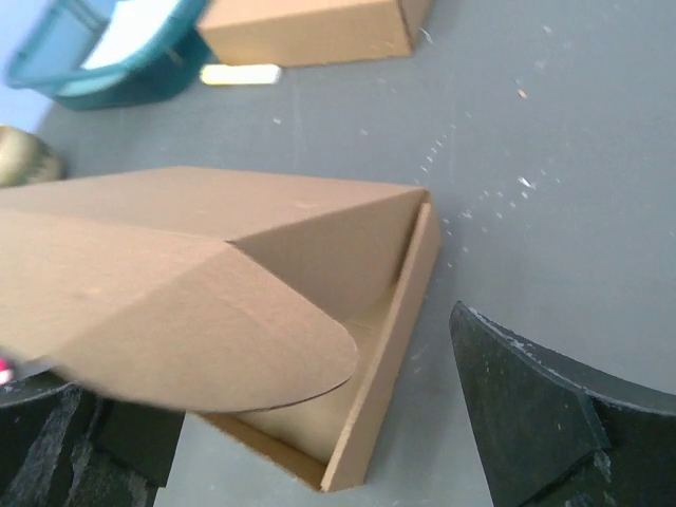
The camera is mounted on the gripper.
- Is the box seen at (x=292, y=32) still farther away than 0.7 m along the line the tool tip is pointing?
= no
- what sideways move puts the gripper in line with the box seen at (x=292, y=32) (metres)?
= left 0.04
